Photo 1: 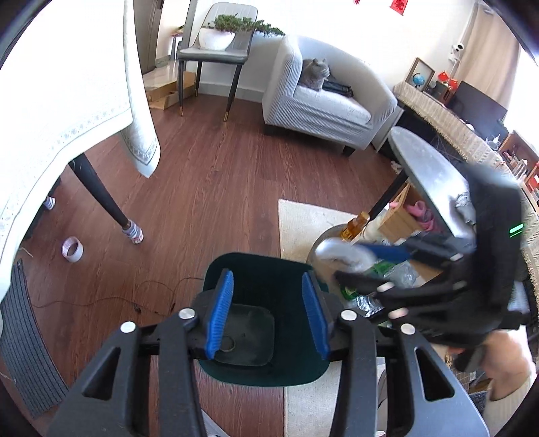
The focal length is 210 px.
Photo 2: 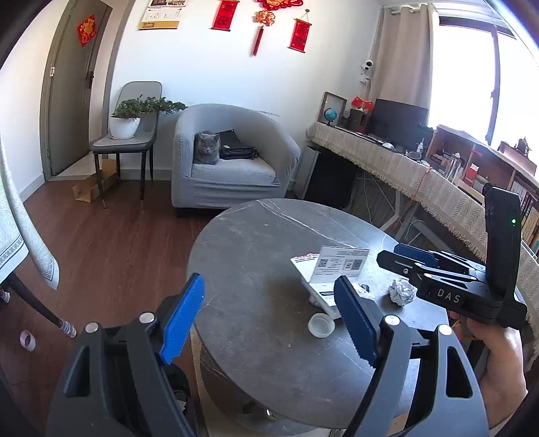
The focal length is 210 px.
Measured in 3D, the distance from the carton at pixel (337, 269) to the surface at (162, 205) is 131.1 cm.
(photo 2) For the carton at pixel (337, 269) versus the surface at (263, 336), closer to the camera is the surface at (263, 336).
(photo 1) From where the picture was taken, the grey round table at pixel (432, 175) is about 24.9 cm away.
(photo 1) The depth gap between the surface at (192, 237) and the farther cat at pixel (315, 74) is 14.7 cm.
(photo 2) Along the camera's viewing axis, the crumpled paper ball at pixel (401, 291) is 25.6 cm out.
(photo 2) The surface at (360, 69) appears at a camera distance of 140.3 cm.
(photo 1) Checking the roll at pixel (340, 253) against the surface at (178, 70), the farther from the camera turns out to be the surface at (178, 70).
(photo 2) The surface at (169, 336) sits 6.7 cm from the camera.
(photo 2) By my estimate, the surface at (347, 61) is 134.6 cm from the camera.
